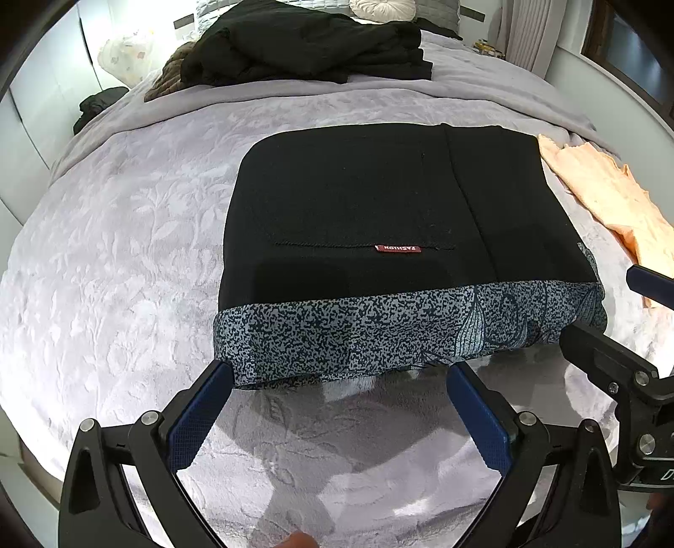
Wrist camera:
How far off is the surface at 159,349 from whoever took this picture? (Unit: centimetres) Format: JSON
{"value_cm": 14.5}
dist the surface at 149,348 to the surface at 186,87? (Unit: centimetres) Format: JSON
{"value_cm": 50.2}
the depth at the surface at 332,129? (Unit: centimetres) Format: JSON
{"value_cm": 17.9}
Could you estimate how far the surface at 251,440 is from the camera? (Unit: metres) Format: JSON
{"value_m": 0.124}
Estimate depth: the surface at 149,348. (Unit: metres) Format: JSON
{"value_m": 0.145}
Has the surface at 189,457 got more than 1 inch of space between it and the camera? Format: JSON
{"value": true}
